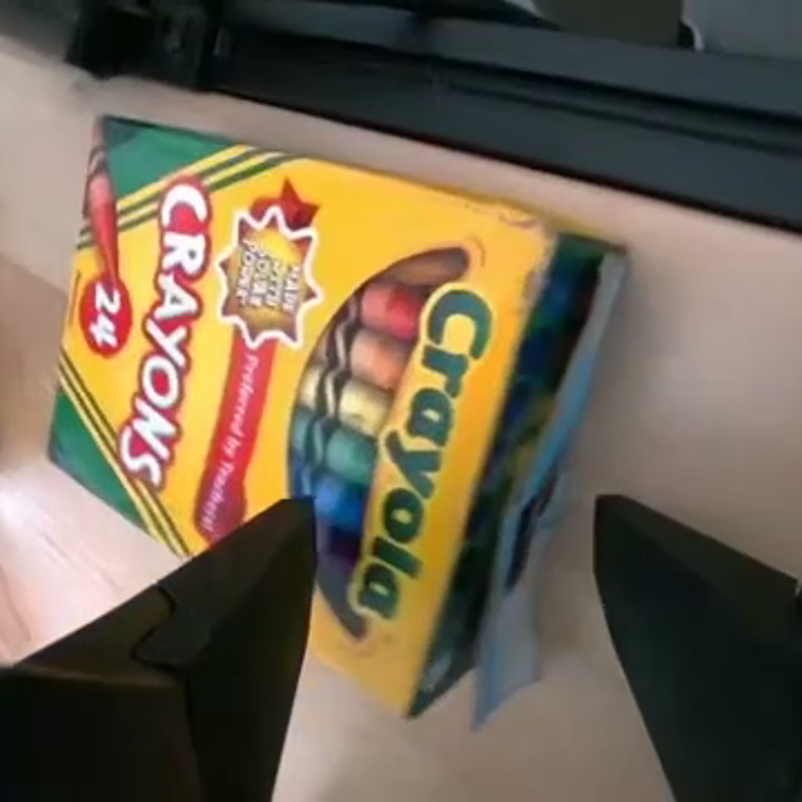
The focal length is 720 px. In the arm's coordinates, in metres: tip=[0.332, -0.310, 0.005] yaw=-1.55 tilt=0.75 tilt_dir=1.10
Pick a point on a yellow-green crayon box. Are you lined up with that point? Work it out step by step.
Yellow-green crayon box: pixel (321, 413)
Spot straight below the gripper: (460, 533)
Gap right in the picture ≈ -0.014 m
Gap up in the picture ≈ 0.018 m
Picture right, in the arm's axes = (cos(yaw), sin(yaw)) = (cos(-1.55), sin(-1.55)) = (0.021, -1.000)
Picture up, in the arm's axes = (-sin(yaw), cos(yaw)) = (1.000, 0.021)
Move = gap right · picture right + gap up · picture up = -0.014 · (0.021, -1.000) + 0.018 · (1.000, 0.021) = (0.018, 0.014) m
Target = tip + move = (0.332, -0.310) + (0.018, 0.014) = (0.350, -0.296) m
Length of the move = √(0.018² + 0.014²) = 0.023 m
Lined up (within 0.02 m)? 0.023 ≥ 0.02, so no
